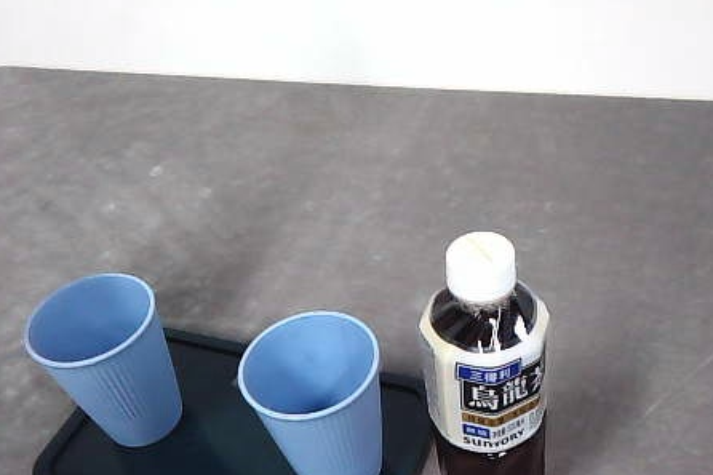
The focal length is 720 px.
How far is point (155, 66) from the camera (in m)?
0.926
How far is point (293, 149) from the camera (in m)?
0.773
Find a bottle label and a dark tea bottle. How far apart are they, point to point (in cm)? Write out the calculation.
Bottle label: at (486, 397), depth ≈ 34.0 cm
Dark tea bottle: at (483, 325), depth ≈ 32.3 cm
Difference across the image ≈ 3.4 cm
Depth difference = 34.0 − 32.3 = 1.7 cm
Straight-line distance = √(difference across the image² + depth difference²) = √(3.4² + 1.7²) = 3.8 cm
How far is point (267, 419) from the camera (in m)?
0.405
